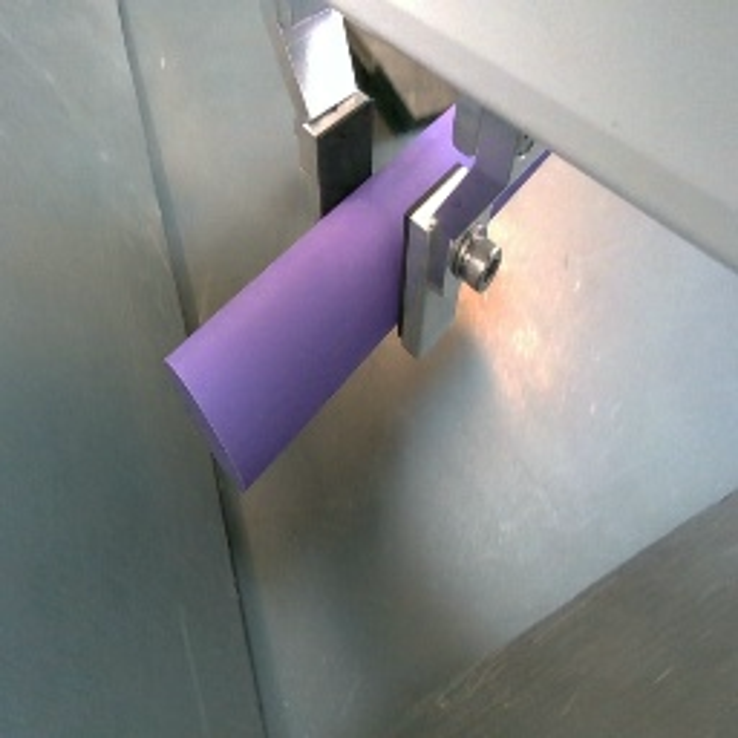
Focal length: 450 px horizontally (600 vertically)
Operator: Need depth of the spot at (344, 59) from the camera. Reply in plain English.
Robot: Its depth is about 138 mm.
Operator: Need depth of the spot at (154, 61) from the camera. Reply in plain English.
Robot: Its depth is about 313 mm.
Operator: Need depth of the spot at (266, 145) from the camera. Reply in plain English.
Robot: Its depth is about 266 mm.
Operator: Need depth of the spot at (21, 119) from the camera. Reply in plain English.
Robot: Its depth is about 187 mm.
Operator: Need depth of the spot at (183, 552) from the camera. Reply in plain English.
Robot: Its depth is about 132 mm.
Operator: Need depth of the spot at (618, 552) from the camera. Reply in plain English.
Robot: Its depth is about 153 mm.
